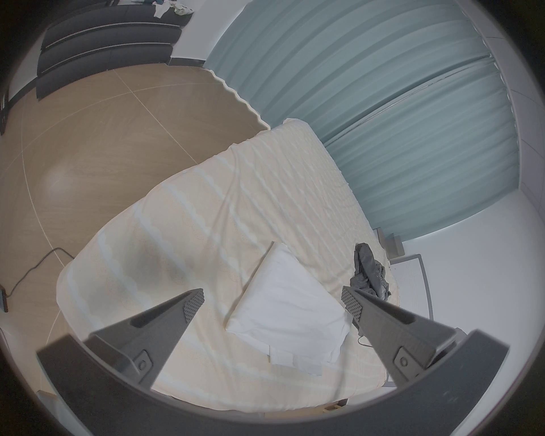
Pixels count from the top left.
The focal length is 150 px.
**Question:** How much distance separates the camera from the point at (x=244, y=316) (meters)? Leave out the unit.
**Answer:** 0.219

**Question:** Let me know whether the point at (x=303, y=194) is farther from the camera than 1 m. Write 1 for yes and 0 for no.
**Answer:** 0

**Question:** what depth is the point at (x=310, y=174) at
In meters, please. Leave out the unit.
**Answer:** 0.674

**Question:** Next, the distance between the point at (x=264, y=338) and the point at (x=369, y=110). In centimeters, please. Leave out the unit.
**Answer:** 165.6

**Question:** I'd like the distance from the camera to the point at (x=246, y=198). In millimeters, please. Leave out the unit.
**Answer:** 351

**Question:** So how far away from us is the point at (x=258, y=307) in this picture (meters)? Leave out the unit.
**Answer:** 0.238

